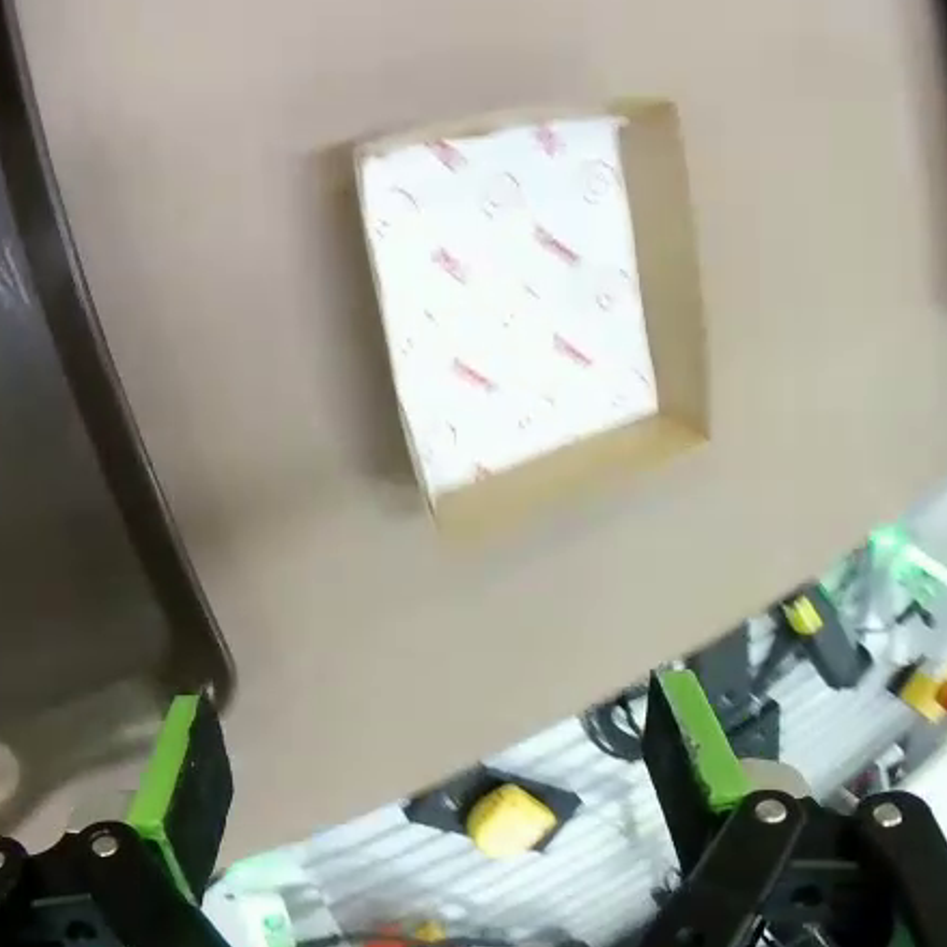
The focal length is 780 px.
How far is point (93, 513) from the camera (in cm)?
25.4
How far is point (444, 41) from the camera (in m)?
0.257
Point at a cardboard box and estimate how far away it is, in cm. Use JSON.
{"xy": [528, 235], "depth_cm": 29.2}
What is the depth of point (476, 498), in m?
0.307
